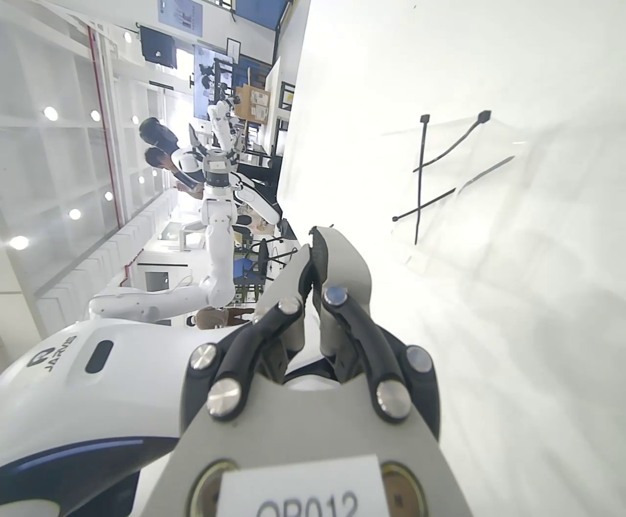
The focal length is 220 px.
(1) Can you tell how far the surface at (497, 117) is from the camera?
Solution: 140 millimeters
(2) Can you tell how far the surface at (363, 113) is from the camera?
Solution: 305 millimeters
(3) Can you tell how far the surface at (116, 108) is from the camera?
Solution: 3597 millimeters
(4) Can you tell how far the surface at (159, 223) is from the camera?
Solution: 4543 millimeters
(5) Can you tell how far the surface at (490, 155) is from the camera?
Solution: 142 millimeters
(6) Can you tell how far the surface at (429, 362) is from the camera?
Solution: 69 millimeters
